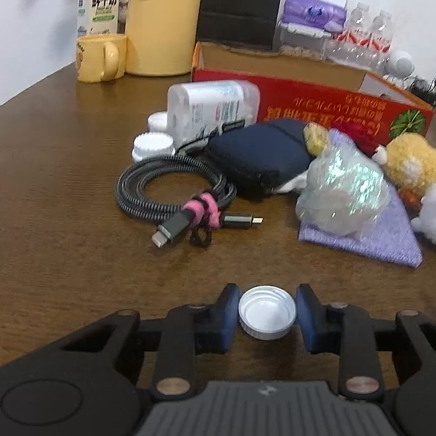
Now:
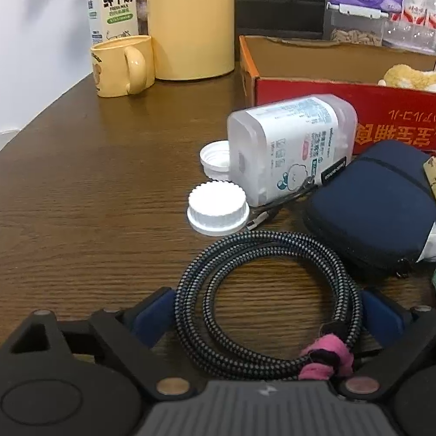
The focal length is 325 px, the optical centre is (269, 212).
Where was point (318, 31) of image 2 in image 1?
[268, 45]
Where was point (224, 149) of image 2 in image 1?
[164, 115]
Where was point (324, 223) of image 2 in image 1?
[216, 150]
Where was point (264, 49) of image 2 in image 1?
[214, 53]
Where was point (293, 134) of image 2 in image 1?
[209, 101]
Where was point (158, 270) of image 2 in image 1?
[106, 181]
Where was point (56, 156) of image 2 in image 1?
[40, 117]
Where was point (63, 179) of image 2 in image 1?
[45, 130]
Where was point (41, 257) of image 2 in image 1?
[25, 172]
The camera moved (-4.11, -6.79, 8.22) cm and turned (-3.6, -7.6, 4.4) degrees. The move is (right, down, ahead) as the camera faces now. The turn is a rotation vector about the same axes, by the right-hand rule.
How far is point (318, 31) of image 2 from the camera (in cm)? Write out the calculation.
In image 1: (268, 45)
Lens distortion: too large to triangulate
Estimated depth ≈ 54.5 cm
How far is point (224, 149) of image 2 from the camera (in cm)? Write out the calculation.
In image 1: (164, 115)
Lens distortion: too large to triangulate
Estimated depth ≈ 25.9 cm
